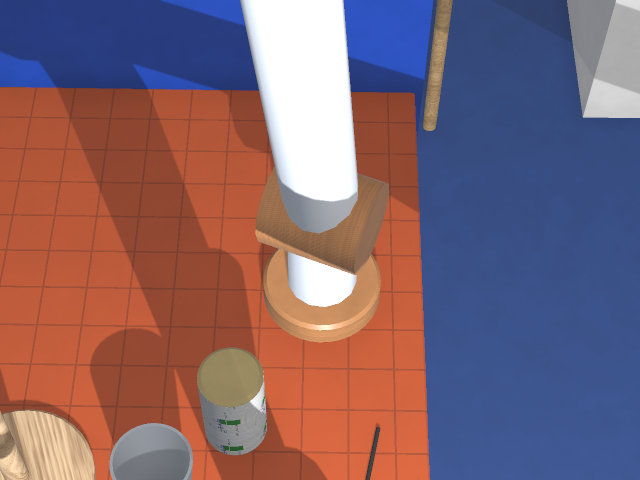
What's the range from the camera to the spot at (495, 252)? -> Close to 2.42 meters.
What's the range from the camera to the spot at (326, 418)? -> Close to 1.33 meters.
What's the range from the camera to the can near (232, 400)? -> Close to 1.21 meters.
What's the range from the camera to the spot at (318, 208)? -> Close to 1.19 meters.
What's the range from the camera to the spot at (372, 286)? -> Close to 1.38 meters.
